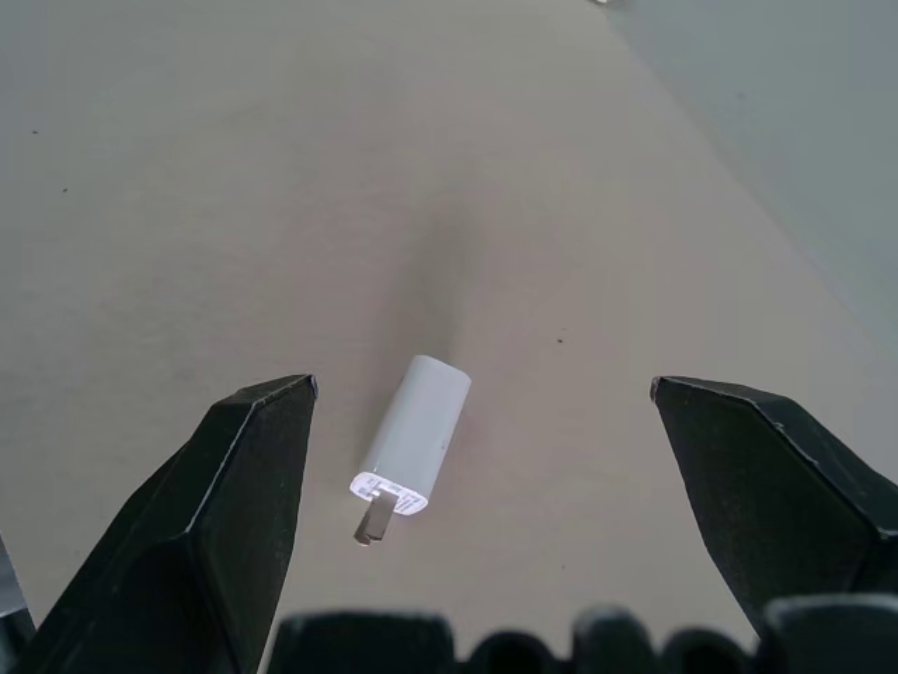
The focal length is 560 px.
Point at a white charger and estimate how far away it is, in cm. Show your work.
Position in the image: (400, 466)
Edge pixels: (374, 439), (438, 470)
Span in the image = √((438 − 374)² + (470 − 439)²) = 71 px
Physical span ≈ 2.3 cm
Distance from the camera = focal length × physical span / span in the image = 560 × 2.3 / 71 = 18.1 cm
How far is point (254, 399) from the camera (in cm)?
7.9
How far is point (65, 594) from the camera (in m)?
0.055
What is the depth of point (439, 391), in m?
0.188
